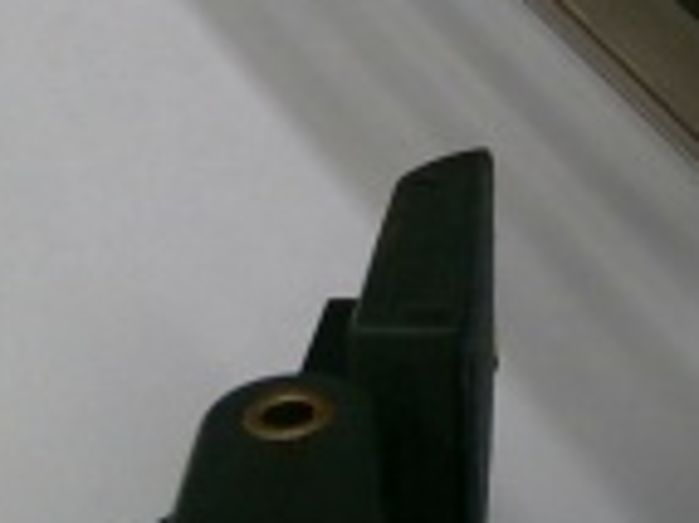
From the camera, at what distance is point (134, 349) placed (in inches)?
6.78

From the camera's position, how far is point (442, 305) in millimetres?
76

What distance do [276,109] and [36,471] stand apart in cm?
6.7

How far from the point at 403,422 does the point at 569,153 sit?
0.110 metres

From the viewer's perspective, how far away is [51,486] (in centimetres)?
16.6

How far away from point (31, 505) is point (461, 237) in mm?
102

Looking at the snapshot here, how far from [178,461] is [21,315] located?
0.035 meters

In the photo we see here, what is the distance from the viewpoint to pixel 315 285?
0.173m

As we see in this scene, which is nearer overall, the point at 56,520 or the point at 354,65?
the point at 56,520

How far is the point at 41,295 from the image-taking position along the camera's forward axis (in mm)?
177

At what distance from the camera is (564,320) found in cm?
16.6

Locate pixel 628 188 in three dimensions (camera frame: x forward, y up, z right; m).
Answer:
(0.173, 0.012, 0.047)

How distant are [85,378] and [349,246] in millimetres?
44

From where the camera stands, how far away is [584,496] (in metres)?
0.157

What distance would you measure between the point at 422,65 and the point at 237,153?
35mm

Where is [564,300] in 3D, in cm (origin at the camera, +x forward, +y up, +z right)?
(16.7, -0.6, 3.5)

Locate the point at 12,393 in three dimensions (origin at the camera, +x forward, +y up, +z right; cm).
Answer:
(17.2, -1.9, -4.9)

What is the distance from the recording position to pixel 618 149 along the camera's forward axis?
0.176 m

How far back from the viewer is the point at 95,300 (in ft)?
0.576
